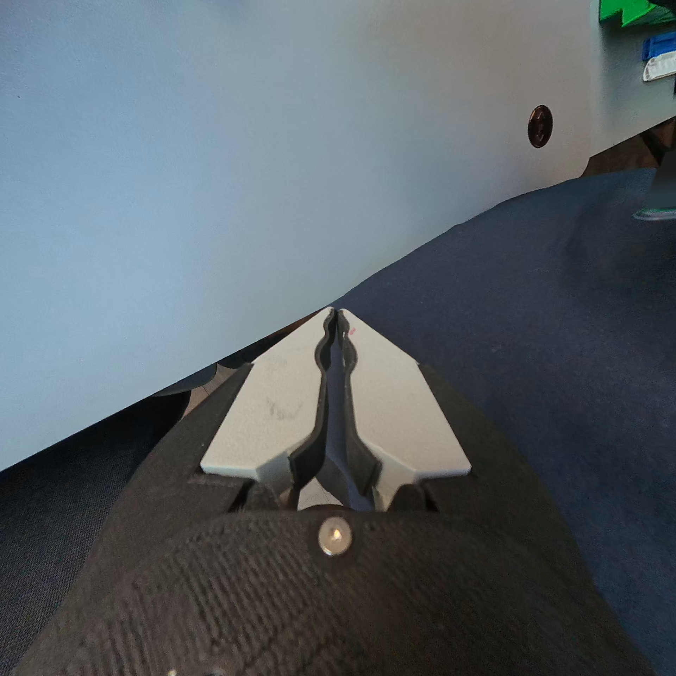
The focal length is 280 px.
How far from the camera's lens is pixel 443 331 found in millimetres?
163

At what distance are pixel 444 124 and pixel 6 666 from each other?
1.712 ft

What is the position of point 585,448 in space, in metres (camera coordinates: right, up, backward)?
(0.091, -0.041, -0.104)

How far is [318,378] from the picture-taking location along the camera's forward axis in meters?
0.091

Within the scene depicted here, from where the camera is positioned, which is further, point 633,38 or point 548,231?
point 633,38

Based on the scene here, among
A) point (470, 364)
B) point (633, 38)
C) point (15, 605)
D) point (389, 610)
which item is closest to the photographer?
point (389, 610)

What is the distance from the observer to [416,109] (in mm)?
227

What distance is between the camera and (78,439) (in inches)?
12.28

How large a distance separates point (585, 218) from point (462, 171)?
0.122 meters

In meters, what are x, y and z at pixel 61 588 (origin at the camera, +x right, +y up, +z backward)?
(-0.223, -0.202, -0.229)

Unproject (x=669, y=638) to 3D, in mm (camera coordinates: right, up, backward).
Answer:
(87, -79, -75)

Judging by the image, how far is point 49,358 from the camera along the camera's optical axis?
0.578 feet

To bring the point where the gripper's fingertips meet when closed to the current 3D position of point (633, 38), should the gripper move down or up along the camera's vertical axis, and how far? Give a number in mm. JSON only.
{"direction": "up", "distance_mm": 391}

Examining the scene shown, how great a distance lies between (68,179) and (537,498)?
25.0 cm

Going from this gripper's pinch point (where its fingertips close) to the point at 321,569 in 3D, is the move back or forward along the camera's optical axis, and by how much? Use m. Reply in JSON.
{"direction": "back", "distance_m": 0.106}

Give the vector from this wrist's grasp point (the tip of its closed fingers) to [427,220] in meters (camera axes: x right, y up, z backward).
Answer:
(0.081, 0.091, -0.104)

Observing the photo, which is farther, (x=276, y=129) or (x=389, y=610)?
(x=276, y=129)

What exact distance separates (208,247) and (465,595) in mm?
213

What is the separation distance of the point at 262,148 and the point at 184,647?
9.15 inches

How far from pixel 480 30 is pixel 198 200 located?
266mm

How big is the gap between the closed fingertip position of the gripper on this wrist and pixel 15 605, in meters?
0.341

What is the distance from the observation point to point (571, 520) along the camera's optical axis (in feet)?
0.316

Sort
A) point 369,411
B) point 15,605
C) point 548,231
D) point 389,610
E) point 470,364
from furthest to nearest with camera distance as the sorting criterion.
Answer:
point 15,605 > point 548,231 > point 470,364 > point 369,411 > point 389,610

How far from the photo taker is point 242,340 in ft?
0.720

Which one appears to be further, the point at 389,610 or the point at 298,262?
the point at 298,262

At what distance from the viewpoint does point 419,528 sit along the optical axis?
0.167ft

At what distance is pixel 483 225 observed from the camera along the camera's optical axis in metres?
0.219
